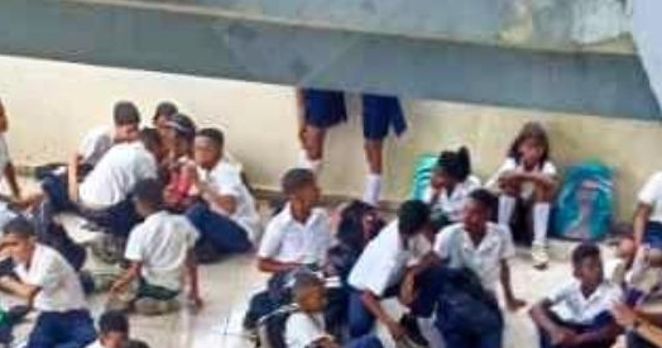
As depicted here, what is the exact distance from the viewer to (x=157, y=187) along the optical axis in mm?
7506

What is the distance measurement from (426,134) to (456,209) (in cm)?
83

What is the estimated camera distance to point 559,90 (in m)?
4.37

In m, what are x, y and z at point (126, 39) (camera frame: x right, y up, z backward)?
(-0.66, 0.43, -4.46)

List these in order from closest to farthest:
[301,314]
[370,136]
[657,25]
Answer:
[657,25]
[301,314]
[370,136]

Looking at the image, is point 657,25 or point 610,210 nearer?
point 657,25

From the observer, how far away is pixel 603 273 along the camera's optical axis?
24.4ft

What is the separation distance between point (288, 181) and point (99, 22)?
314cm

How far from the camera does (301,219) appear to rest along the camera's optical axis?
7.52 m

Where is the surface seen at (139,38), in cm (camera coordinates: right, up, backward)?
(-62, 44, -446)

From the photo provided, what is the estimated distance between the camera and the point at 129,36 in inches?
175

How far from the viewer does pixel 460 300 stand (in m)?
7.29

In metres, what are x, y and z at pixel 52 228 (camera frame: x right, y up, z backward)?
(-1.62, -0.32, -7.93)

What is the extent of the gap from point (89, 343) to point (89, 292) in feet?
2.75

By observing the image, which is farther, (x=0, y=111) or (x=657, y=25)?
(x=0, y=111)

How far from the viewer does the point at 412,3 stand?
4019 millimetres

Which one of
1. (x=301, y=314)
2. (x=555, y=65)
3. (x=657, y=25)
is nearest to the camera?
(x=657, y=25)

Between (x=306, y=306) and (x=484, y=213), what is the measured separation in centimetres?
120

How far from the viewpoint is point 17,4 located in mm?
4288

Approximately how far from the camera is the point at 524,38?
13.2 ft

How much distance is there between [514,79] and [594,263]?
300cm

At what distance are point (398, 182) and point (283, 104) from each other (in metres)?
0.89

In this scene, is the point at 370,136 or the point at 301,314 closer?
the point at 301,314
